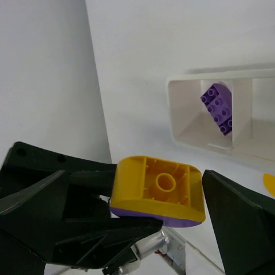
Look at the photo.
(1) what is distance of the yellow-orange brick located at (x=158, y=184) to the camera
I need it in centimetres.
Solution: around 14.4 cm
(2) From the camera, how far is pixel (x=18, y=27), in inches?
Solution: around 23.1 in
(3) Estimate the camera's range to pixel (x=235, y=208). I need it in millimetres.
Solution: around 99 mm
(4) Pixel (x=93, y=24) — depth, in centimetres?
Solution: around 56.7 cm
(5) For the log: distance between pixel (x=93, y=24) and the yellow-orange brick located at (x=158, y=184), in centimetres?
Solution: around 54.2 cm
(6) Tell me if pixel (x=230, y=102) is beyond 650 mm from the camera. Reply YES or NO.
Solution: NO
